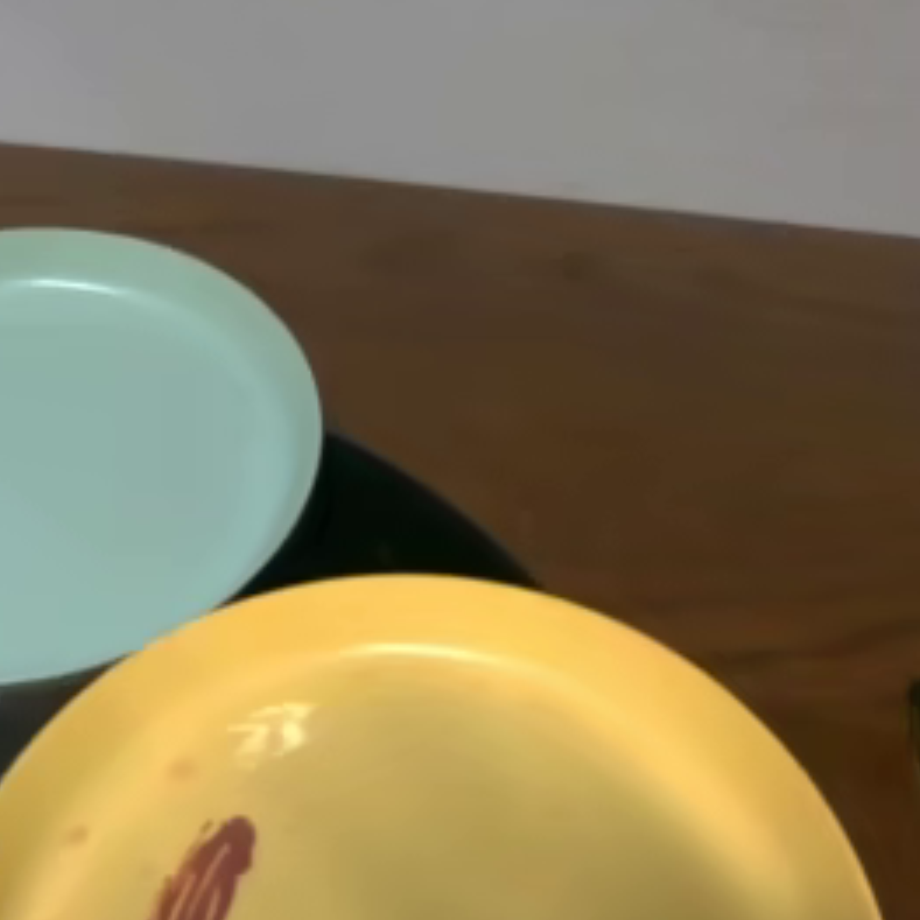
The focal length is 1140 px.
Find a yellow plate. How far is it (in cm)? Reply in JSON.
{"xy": [404, 767], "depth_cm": 27.3}
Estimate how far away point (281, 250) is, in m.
0.540
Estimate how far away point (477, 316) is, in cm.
50.0
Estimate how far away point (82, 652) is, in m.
0.303
